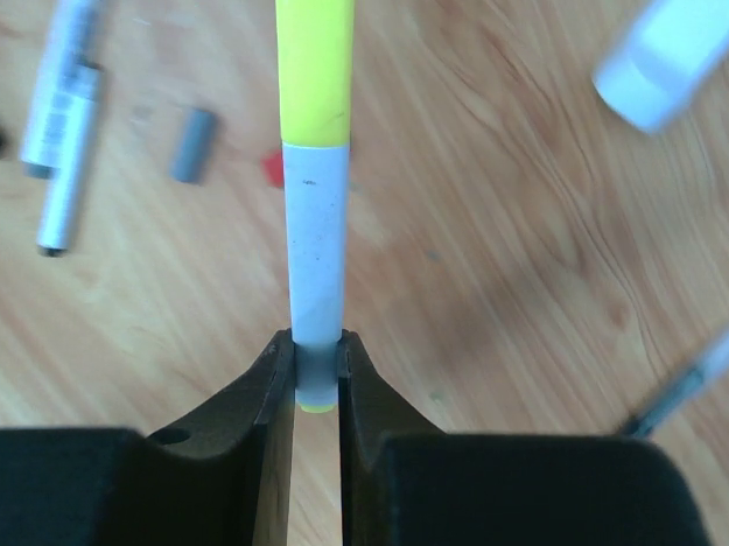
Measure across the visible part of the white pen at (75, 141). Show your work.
Actual span ≈ 8.2 cm
Endpoints: (51, 255), (91, 67)
Span in the image = sqrt((91 - 51)^2 + (255 - 67)^2) = 192 px
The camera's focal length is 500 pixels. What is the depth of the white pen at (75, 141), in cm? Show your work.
Depth = focal length * actual span / span in the image = 500 * 8.2 / 192 = 21.4 cm
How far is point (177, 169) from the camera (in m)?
0.209
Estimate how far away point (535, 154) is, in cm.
20.6
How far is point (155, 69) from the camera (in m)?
0.207
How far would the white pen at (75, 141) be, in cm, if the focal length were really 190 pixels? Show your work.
Depth = focal length * actual span / span in the image = 190 * 8.2 / 192 = 8.1 cm
